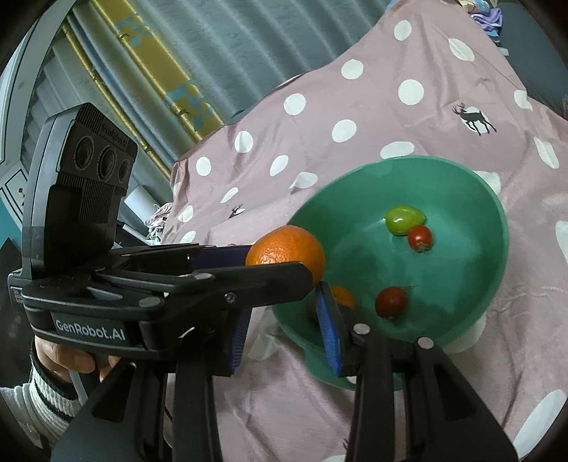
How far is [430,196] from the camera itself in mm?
193

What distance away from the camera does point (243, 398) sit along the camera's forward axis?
16.6cm

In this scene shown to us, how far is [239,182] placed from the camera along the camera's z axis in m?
0.691

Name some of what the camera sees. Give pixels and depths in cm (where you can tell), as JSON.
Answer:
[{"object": "small orange fruit", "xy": [342, 296], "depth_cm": 18.4}, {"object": "bowl", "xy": [479, 198]}]

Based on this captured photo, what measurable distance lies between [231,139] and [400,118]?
0.509m

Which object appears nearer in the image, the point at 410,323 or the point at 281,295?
the point at 281,295

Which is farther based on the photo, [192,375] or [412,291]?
[412,291]

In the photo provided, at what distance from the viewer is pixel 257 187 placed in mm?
596

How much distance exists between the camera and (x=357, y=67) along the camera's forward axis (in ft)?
1.433

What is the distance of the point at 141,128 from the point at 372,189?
1276 mm

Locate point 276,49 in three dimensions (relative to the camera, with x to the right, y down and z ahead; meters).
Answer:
(-0.042, -0.846, 0.746)

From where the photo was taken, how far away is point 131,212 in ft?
4.708

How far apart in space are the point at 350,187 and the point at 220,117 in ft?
3.452

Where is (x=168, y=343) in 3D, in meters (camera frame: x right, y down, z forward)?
(-0.034, 0.033, 0.051)

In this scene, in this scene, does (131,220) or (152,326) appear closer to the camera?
(152,326)

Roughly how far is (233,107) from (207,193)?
51.9 cm

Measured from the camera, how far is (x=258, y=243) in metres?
0.121

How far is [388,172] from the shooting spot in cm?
21.9
